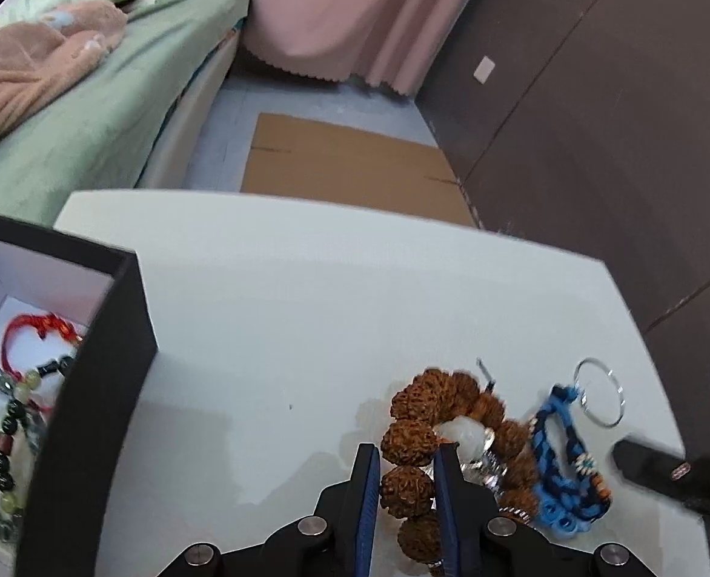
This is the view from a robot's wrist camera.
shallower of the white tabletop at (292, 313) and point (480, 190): the white tabletop at (292, 313)
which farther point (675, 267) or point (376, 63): point (376, 63)
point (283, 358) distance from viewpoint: 160 millimetres
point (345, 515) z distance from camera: 76 millimetres
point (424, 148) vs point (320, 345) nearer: point (320, 345)
